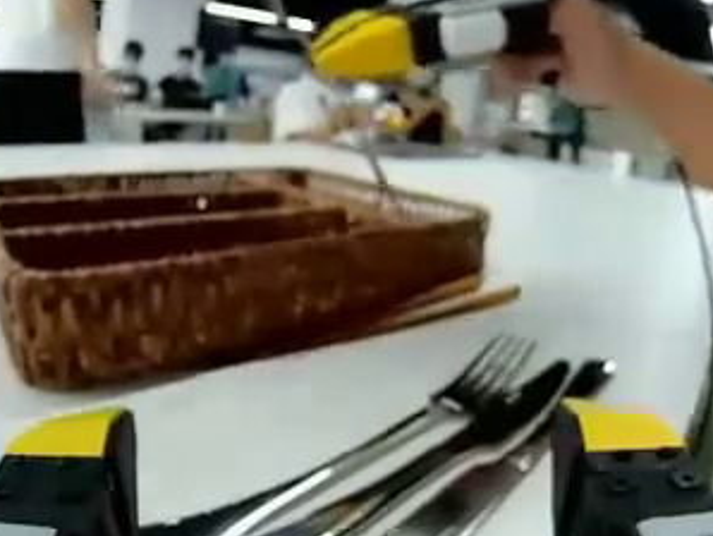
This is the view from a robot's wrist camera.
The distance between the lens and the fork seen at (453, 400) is 0.222 meters.
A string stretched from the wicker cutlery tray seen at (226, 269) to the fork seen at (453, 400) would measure 0.119 meters.
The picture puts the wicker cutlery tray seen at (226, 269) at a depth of 0.227 meters.
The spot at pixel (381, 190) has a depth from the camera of 0.481 meters.
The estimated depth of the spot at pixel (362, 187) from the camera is 0.497 meters.
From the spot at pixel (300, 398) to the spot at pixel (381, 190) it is 0.300 meters.
